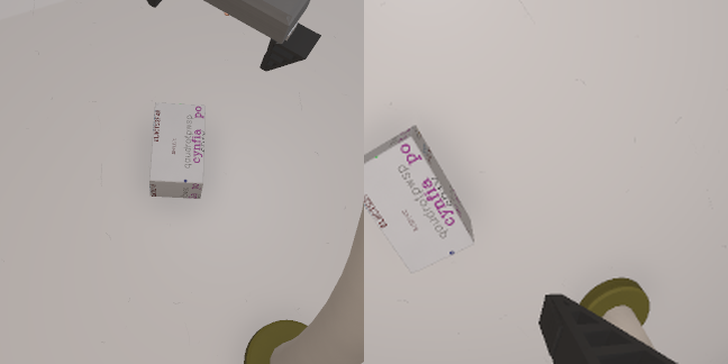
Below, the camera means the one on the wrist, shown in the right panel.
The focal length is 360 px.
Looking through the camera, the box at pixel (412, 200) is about 10.3 inches away.
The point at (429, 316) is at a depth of 14.0 inches.
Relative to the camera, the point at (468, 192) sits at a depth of 12.7 inches.
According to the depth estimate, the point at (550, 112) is 12.6 inches from the camera.
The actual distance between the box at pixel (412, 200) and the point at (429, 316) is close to 6.5 inches.
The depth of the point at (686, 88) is 13.7 inches.
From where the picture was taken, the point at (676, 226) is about 15.7 inches away.
